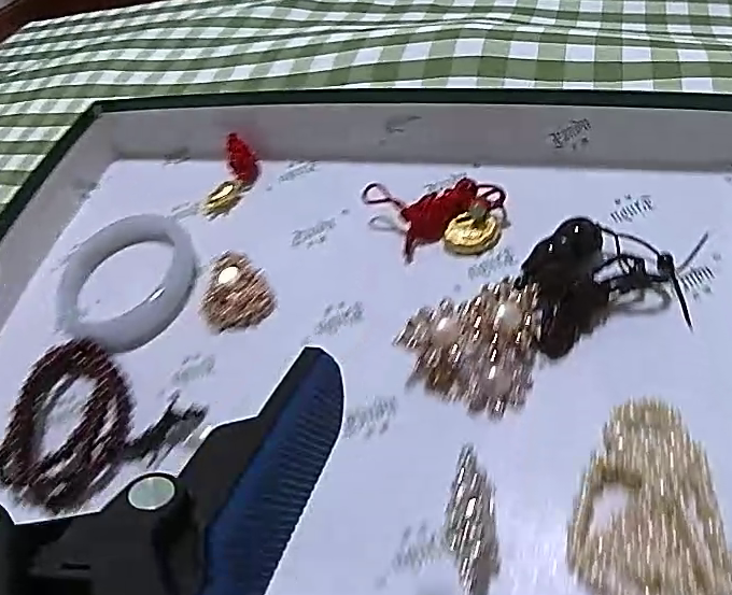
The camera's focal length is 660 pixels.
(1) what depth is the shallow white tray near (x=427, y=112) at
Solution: About 269 millimetres.
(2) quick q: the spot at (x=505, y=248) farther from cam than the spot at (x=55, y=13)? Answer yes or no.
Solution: No.
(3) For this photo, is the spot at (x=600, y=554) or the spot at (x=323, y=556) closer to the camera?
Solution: The spot at (x=600, y=554).
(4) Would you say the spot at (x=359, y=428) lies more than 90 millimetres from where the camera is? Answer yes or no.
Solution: Yes.
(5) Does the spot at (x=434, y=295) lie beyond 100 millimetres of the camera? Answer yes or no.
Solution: Yes.
